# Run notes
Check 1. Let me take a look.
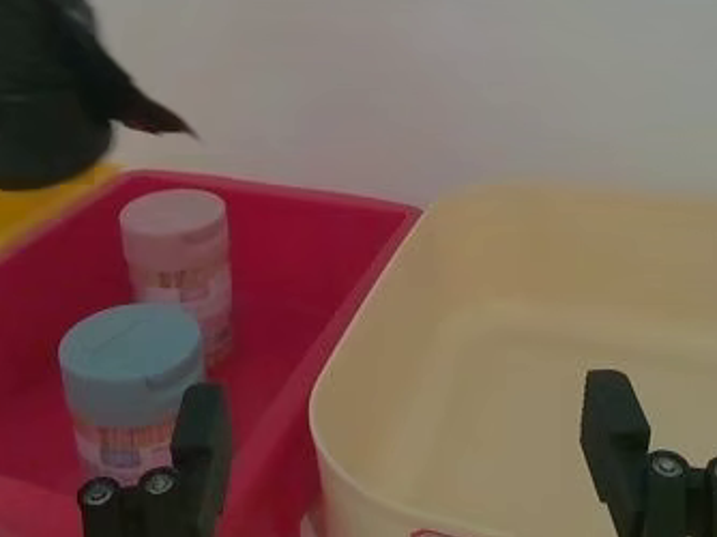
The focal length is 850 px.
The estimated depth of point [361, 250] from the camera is 440 millimeters.
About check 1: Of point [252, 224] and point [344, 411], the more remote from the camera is point [252, 224].
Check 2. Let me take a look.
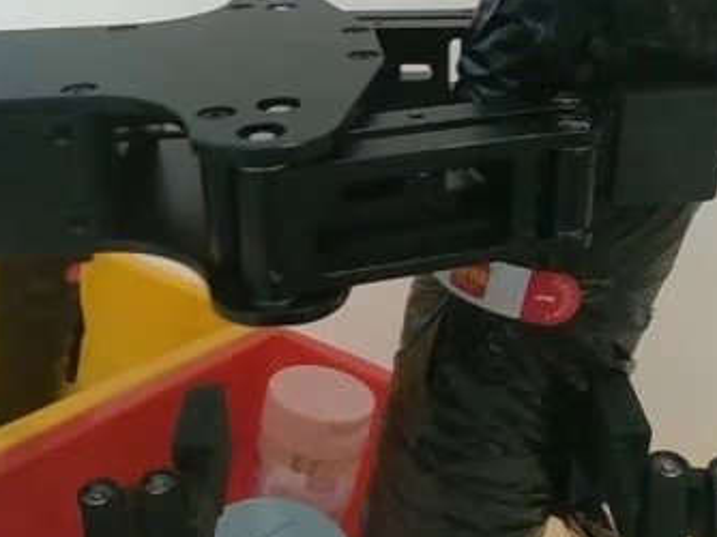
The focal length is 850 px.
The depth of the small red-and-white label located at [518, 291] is 146 millimeters.
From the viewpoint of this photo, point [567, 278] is 143 millimeters away.
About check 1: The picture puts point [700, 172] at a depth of 437 millimeters.
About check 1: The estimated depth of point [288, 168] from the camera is 545 millimeters.
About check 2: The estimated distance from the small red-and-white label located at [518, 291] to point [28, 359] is 352 millimeters.
